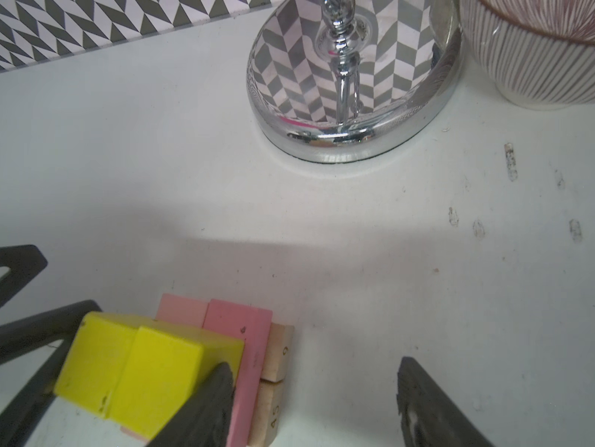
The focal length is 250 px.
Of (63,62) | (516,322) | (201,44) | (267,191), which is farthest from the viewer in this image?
(63,62)

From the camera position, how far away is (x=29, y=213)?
252 mm

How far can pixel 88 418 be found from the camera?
0.156m

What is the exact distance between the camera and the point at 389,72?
0.526 ft

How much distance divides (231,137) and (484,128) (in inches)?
6.91

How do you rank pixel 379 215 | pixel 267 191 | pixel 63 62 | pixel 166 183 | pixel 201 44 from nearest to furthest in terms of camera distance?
1. pixel 379 215
2. pixel 267 191
3. pixel 166 183
4. pixel 201 44
5. pixel 63 62

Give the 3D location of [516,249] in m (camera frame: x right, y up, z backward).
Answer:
(0.109, -0.012, -0.118)

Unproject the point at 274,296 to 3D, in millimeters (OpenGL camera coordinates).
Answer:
(-13, -42, -147)

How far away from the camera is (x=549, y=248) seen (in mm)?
114

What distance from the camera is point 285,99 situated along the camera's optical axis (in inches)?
7.08

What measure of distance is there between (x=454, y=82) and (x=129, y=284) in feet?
0.815

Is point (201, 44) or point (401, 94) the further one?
point (201, 44)

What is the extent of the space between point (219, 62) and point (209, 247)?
17.9 cm

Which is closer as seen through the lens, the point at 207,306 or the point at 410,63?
the point at 207,306

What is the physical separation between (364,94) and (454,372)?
15.3cm

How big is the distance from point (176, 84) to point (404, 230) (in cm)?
25.5

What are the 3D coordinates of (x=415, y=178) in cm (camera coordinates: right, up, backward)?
(7.1, 2.5, -14.8)

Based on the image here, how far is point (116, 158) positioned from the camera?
24.4 cm

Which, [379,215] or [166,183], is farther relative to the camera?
[166,183]

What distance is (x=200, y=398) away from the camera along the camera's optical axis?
0.070 meters

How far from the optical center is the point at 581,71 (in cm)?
9.0

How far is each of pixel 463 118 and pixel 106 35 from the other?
0.421m

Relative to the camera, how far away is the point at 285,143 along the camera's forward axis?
7.04 inches
